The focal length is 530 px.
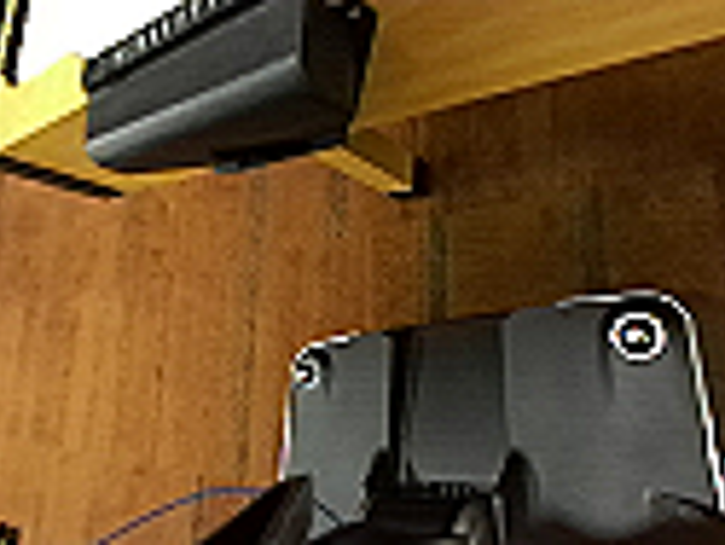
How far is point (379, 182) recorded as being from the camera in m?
1.09

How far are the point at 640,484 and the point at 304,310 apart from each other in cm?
94.8

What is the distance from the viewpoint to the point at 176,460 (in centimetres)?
161.1

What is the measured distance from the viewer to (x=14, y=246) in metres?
2.80

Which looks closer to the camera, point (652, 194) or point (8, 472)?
point (652, 194)

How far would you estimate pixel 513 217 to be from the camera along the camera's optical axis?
102.0cm

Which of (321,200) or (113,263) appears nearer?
(321,200)

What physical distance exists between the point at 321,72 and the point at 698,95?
833 mm

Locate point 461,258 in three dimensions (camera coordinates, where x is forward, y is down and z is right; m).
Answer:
(1.082, -0.030, 0.206)

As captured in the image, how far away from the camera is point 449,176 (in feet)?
3.73

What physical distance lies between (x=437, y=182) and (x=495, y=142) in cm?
15.3

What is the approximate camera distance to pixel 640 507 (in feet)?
1.76

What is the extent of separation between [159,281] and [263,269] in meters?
0.55

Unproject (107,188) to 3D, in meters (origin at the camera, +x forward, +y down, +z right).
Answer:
(0.644, -0.100, -0.301)

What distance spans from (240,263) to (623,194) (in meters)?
1.08

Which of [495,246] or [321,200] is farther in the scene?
[321,200]

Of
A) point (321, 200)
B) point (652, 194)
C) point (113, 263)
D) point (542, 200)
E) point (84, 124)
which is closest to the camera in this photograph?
point (84, 124)

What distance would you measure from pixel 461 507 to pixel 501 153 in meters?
0.71

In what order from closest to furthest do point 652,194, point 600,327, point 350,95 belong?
point 350,95
point 600,327
point 652,194

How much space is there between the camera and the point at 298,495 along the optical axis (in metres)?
0.14

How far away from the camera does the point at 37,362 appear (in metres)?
2.38

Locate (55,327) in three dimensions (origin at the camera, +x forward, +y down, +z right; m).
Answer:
(2.330, 0.235, -1.303)

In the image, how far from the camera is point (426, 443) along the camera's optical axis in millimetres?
761
